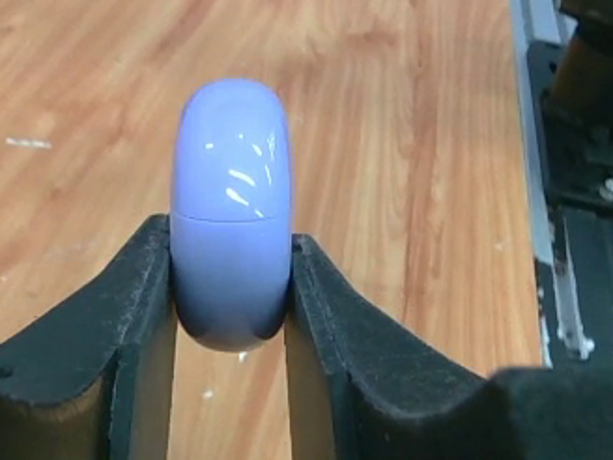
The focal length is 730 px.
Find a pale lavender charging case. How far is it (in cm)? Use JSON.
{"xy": [230, 189], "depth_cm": 11.4}
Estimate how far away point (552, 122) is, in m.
0.49
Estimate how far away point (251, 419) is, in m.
0.30
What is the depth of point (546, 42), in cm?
58.3
